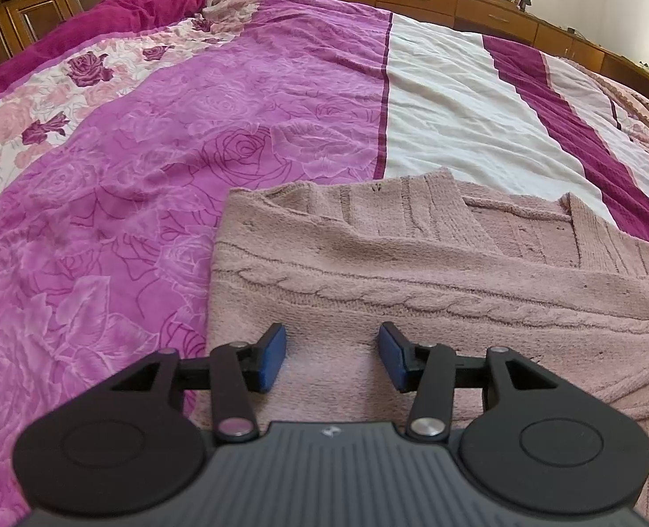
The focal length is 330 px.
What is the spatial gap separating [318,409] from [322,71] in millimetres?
535

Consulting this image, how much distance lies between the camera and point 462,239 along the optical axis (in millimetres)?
225

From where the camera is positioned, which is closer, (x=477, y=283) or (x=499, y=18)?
(x=477, y=283)

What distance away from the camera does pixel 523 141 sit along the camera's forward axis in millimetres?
367

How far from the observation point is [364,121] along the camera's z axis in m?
0.366

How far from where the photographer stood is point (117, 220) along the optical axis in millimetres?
217

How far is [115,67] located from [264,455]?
0.788m

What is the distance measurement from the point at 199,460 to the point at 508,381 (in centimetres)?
7.4

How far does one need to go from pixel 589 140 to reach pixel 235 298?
2.149 feet

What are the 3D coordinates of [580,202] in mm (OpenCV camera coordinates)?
(262, -60, 257)

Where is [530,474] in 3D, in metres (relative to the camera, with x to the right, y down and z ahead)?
(0.036, 0.038, 0.041)

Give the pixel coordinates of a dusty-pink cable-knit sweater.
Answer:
(415,263)

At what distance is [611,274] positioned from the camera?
18.7cm

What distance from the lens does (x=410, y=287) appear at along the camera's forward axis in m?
0.183

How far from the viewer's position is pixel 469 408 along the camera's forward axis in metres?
0.126

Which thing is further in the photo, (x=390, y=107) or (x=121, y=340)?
(x=390, y=107)

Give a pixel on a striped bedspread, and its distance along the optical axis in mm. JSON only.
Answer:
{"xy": [438, 95], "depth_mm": 433}

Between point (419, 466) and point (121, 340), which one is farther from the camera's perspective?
point (121, 340)

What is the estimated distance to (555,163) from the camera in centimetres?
32.2
